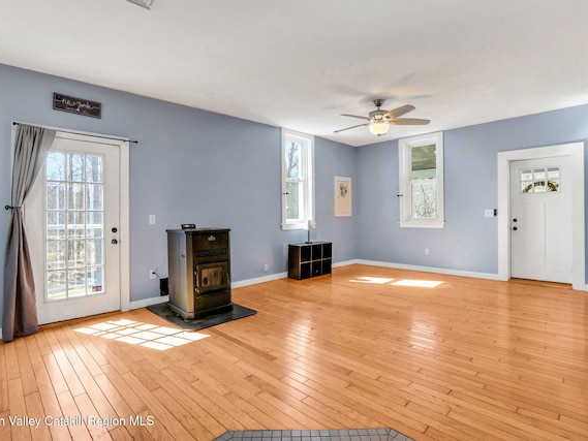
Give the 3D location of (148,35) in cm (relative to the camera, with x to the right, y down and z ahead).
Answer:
(-126, -160, 274)

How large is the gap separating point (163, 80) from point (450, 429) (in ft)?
13.4

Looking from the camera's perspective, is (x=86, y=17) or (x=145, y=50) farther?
(x=145, y=50)

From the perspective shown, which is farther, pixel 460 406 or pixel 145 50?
pixel 145 50

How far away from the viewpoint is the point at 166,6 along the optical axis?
2369mm

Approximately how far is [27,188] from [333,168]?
5.18 meters

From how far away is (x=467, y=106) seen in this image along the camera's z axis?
4.70 m

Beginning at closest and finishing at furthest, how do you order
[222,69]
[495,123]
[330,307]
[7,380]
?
[7,380] < [222,69] < [330,307] < [495,123]

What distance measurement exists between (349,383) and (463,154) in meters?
5.10

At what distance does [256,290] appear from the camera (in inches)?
195

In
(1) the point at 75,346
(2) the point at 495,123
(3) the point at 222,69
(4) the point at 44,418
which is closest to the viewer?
(4) the point at 44,418

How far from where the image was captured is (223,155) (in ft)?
16.3

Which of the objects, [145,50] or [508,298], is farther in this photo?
[508,298]

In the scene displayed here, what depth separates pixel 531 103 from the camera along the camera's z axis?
15.1 ft

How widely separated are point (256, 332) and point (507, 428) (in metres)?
2.14

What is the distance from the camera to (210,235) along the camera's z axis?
370cm

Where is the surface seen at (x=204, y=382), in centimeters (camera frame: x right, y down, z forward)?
(-64, 115, 226)

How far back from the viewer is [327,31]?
2.72 meters

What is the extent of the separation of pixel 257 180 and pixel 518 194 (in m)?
4.43

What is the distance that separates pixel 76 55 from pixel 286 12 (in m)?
2.12

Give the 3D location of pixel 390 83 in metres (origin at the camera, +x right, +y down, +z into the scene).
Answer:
(1.14, -1.63, 3.79)

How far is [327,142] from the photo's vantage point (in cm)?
674

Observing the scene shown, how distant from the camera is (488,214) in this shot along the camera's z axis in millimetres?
5581
